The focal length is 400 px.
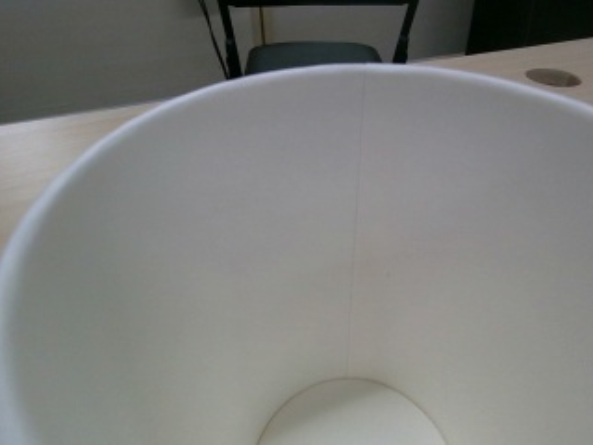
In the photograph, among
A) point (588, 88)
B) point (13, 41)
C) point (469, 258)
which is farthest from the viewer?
point (13, 41)

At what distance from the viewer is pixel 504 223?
3.49 inches

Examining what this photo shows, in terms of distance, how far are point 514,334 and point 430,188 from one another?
0.04 metres

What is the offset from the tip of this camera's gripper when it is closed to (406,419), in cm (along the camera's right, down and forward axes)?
(2.2, 5.9, 2.1)

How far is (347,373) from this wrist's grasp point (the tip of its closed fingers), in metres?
0.05

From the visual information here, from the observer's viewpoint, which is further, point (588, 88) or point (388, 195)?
point (588, 88)

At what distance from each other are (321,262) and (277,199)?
0.070ft

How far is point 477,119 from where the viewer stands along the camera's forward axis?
0.279ft

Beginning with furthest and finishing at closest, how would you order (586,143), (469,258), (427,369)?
1. (427,369)
2. (469,258)
3. (586,143)

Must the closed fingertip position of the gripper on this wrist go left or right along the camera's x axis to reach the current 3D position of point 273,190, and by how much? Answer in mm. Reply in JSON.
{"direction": "left", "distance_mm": 21}

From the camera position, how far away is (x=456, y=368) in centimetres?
10.8

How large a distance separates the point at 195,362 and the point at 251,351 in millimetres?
18

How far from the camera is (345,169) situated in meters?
0.10

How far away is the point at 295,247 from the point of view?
10.1 centimetres

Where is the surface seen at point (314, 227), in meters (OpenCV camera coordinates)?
(0.005, 0.001, 0.101)

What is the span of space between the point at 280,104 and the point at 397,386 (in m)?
0.10

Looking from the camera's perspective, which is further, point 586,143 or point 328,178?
point 328,178

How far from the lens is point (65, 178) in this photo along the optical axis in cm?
6.7

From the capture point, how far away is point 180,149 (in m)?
0.08

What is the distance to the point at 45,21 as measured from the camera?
1.21 meters

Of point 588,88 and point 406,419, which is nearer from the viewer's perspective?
point 406,419

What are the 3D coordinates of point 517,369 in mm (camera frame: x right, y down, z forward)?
(53, 35, 92)

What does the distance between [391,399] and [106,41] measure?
1.44 meters

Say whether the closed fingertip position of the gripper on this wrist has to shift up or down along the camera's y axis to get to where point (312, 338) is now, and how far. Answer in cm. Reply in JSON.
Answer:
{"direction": "down", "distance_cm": 2.6}

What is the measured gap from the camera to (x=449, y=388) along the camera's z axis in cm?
11.3

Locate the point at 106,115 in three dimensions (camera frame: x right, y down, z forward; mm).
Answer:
(-154, -87, 335)

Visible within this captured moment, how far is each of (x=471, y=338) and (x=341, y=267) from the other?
38mm
